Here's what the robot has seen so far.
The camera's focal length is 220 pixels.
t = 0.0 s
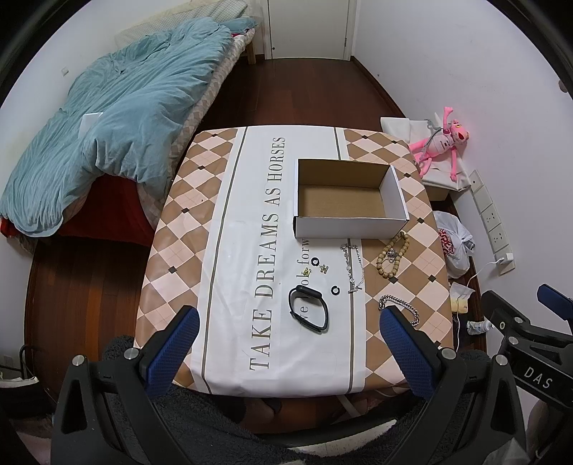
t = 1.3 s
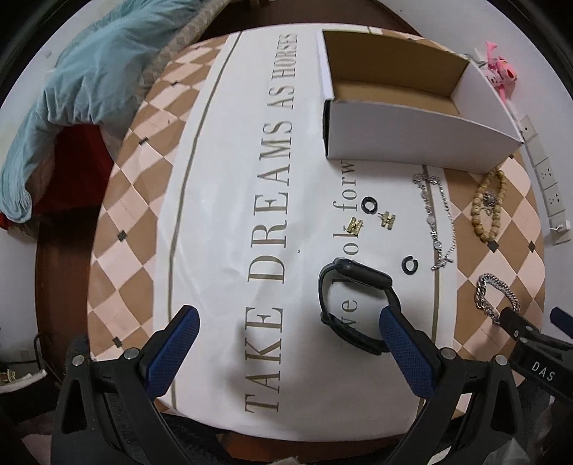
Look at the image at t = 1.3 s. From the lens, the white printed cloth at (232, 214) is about 7 inches away.
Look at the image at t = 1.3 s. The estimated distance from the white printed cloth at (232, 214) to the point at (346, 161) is 4 inches.
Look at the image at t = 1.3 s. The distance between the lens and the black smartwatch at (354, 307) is 6 inches.
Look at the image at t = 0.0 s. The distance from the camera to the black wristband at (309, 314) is 13 inches.
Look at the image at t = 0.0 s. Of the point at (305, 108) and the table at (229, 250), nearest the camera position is the table at (229, 250).
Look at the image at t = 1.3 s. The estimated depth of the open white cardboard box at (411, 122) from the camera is 5 inches.
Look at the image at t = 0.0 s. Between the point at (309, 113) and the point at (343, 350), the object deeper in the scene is the point at (309, 113).
